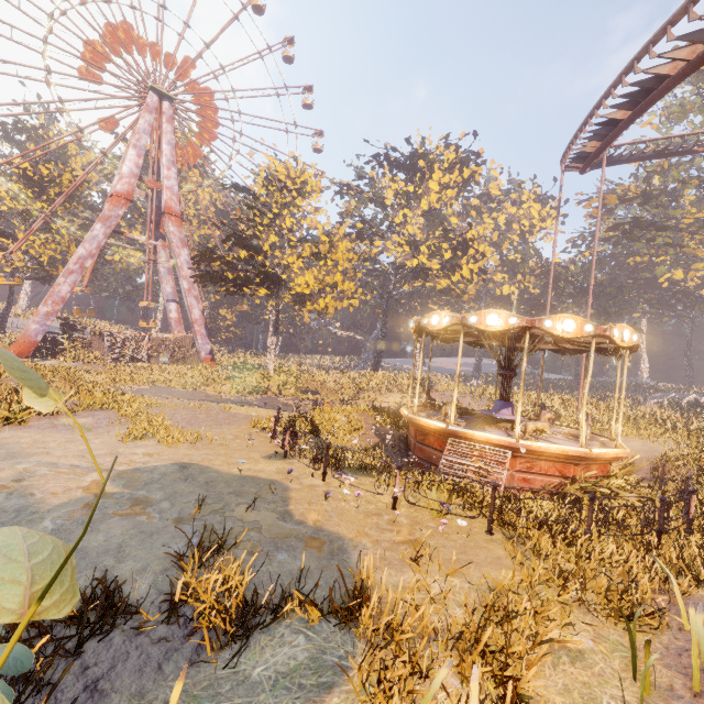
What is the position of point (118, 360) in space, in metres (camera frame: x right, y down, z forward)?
(-22.52, 0.79, 33.91)

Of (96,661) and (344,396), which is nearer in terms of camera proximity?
(96,661)

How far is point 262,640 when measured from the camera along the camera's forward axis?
3857 millimetres

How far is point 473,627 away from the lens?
4.46 m

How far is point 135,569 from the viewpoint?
4.79 meters

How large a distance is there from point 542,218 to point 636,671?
62.7 m

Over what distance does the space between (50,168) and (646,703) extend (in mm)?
54523

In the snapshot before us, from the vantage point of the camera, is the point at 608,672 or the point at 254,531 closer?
the point at 608,672

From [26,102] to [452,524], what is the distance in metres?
43.8

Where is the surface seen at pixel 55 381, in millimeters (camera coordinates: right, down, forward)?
(-16581, 1630, 19688)

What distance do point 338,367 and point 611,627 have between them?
2771 inches

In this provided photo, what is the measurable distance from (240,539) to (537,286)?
69.3 meters

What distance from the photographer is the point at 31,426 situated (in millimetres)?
10359

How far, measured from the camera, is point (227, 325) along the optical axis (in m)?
62.5

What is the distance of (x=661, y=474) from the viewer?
12023 mm

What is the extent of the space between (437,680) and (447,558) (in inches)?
132

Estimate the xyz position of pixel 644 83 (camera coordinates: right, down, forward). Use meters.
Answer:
(9.74, -8.97, 11.74)

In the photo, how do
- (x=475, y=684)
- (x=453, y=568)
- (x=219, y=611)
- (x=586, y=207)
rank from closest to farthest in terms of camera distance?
(x=475, y=684), (x=219, y=611), (x=453, y=568), (x=586, y=207)

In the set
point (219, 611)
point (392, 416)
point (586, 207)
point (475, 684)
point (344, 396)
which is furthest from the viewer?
point (586, 207)

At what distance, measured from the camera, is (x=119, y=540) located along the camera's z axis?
5398 mm

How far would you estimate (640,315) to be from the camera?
60156 millimetres

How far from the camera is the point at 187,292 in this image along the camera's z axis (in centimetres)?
3575
